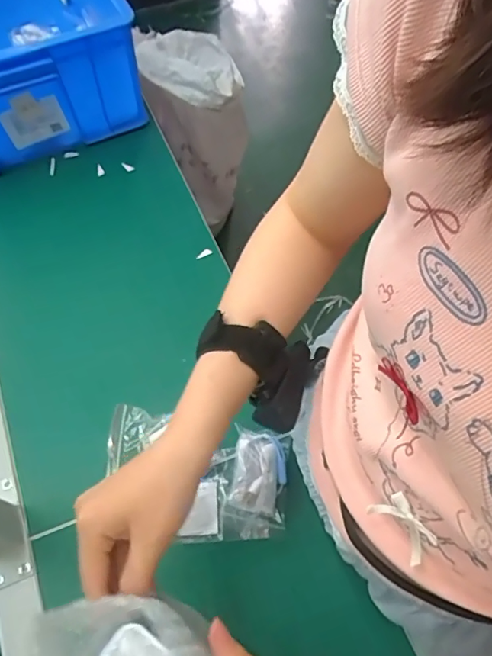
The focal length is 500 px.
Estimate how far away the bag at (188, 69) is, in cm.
97.0
